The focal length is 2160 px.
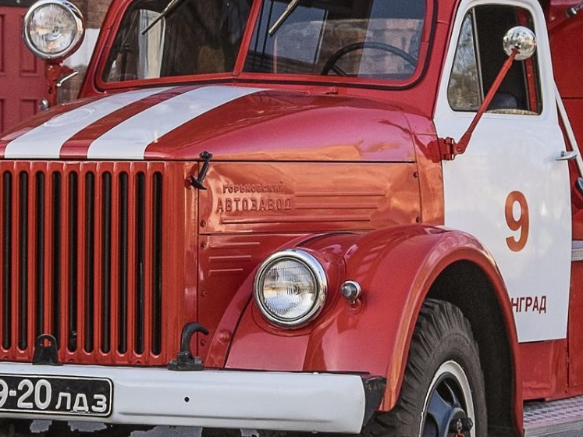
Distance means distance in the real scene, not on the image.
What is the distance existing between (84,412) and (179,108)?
4.11 feet

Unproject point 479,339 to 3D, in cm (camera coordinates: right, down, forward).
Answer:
(67, 43, 780)

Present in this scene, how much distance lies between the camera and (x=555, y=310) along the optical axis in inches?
338

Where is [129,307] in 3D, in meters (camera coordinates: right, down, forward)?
(-0.52, 0.28, 6.92)

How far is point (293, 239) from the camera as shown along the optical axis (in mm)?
7229

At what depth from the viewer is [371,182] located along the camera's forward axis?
24.8 feet

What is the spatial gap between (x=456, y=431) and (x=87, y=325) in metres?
1.29

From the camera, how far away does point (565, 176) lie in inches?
346

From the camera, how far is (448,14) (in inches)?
325

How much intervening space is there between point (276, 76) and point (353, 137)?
672mm

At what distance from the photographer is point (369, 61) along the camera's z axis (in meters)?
8.16

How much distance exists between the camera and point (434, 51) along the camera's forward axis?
26.7ft

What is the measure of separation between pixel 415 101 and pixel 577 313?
4.55 feet

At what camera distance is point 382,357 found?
672 cm

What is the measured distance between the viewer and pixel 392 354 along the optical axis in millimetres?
6733

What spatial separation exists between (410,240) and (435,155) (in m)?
0.77

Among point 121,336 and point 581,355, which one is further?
point 581,355

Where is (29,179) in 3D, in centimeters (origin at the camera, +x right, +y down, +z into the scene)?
(-86, -13, 703)

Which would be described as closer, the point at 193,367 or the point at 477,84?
the point at 193,367

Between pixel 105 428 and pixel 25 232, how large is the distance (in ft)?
3.40

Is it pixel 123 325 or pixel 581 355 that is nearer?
pixel 123 325
